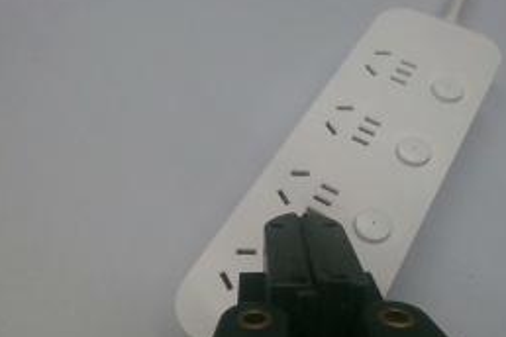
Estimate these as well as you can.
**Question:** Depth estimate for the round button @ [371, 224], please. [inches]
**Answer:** The depth is 6.5 in.

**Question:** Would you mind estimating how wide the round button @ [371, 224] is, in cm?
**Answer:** Close to 1.4 cm.

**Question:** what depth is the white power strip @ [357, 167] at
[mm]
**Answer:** I'd estimate 180 mm.

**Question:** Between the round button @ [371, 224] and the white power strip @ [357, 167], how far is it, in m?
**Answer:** ~0.028 m

